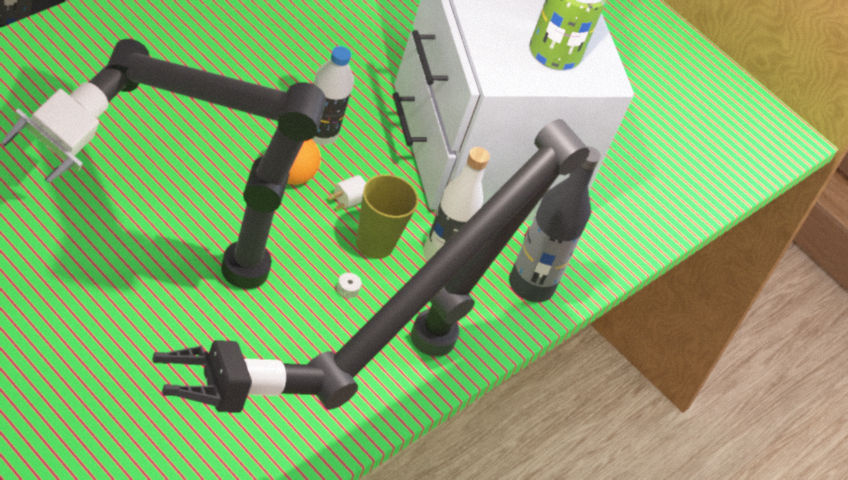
The range from the camera to the charger at [348, 192] is 2.68 meters.
Measured from the camera, the cup at [384, 214] is 2.56 meters away.
The gear at [349, 285] appears at a camera distance of 2.58 meters.
The z-distance from the camera to the point at [75, 418] is 2.34 meters.
